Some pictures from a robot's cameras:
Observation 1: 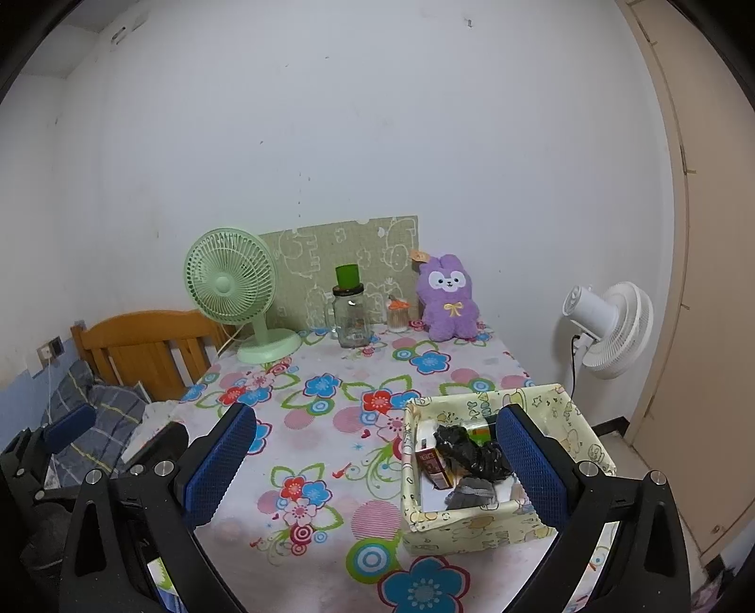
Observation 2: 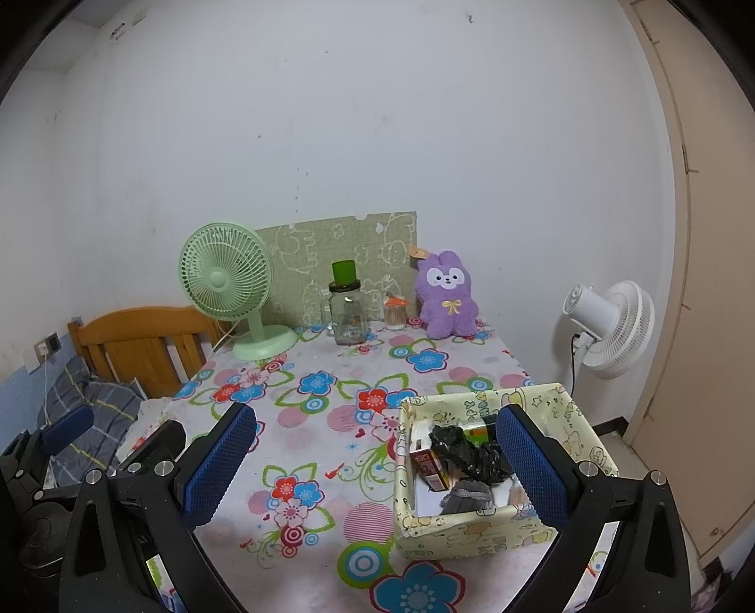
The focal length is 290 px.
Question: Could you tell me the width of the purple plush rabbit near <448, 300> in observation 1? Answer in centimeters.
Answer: 12.4 cm

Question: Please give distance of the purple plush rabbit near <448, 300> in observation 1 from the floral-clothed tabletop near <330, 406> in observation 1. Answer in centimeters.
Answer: 36.0 cm

